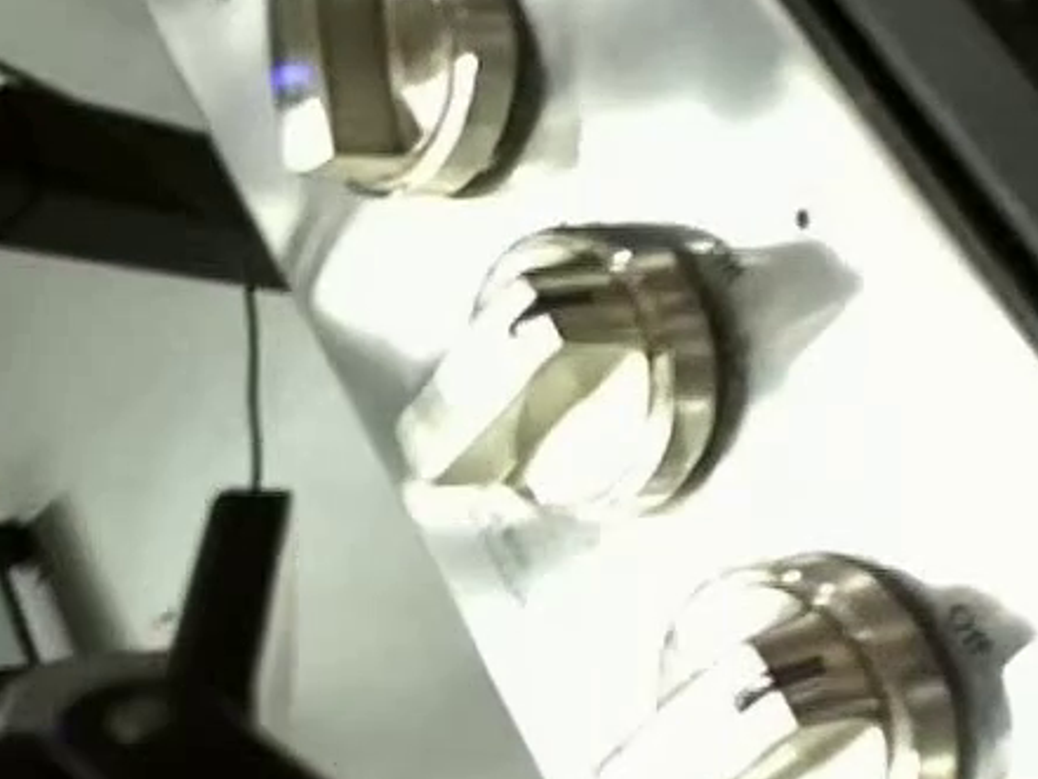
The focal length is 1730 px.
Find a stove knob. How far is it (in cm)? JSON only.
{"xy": [799, 754], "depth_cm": 25.1}
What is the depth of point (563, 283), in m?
0.277
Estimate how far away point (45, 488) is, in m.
1.820
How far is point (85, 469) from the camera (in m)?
1.789
